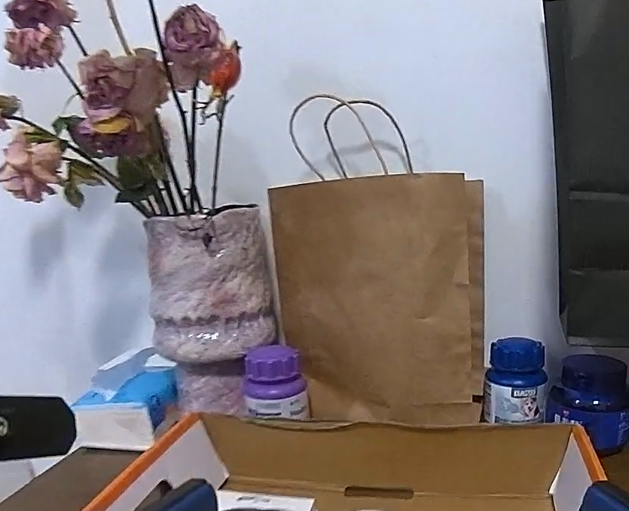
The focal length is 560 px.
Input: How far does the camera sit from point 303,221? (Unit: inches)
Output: 22.0 in
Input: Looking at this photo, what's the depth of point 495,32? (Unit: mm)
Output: 519 mm
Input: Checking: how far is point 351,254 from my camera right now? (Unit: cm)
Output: 53.0 cm
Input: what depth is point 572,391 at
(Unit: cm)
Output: 48.0 cm
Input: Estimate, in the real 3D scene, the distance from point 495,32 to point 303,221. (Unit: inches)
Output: 10.8 in
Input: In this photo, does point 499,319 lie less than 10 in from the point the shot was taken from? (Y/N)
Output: N
